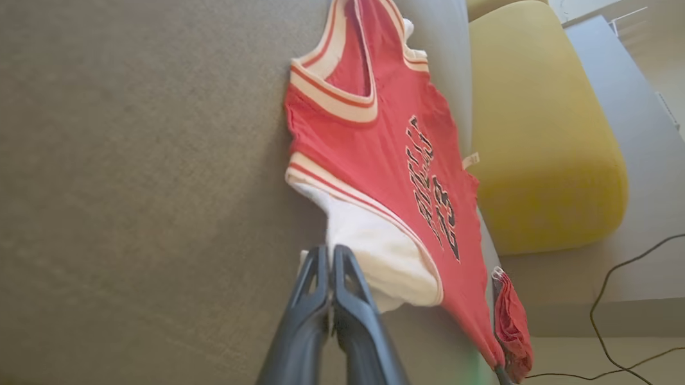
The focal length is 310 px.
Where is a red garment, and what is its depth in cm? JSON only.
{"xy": [510, 314], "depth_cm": 54.1}
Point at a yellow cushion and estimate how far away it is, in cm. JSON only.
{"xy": [550, 169], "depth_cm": 77.4}
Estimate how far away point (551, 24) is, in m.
1.184
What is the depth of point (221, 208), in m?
0.172
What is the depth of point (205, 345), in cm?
17.2
